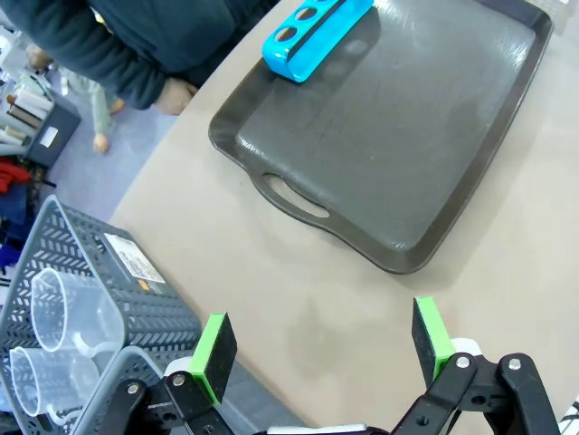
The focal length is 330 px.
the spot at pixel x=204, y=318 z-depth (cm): 35.1
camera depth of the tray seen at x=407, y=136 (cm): 31.4
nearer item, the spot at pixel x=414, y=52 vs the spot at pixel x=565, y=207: spot at pixel x=565, y=207
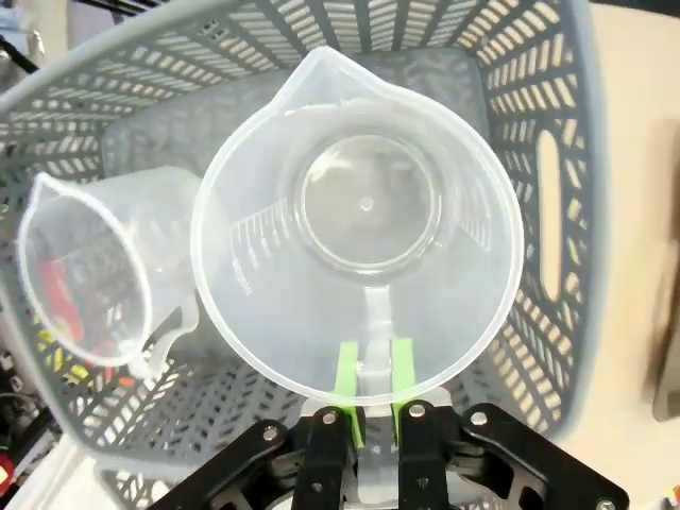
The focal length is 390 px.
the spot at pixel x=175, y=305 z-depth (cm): 20.6
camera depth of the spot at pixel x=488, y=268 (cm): 12.1
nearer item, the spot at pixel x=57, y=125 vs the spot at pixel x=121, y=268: spot at pixel x=57, y=125
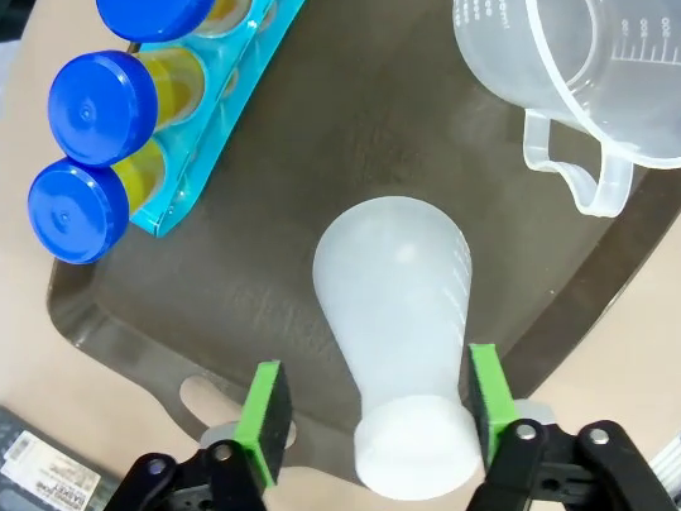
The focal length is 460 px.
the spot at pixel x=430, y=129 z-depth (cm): 22.0
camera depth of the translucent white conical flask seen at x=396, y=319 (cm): 16.5
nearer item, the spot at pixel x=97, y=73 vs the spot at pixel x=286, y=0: spot at pixel x=97, y=73
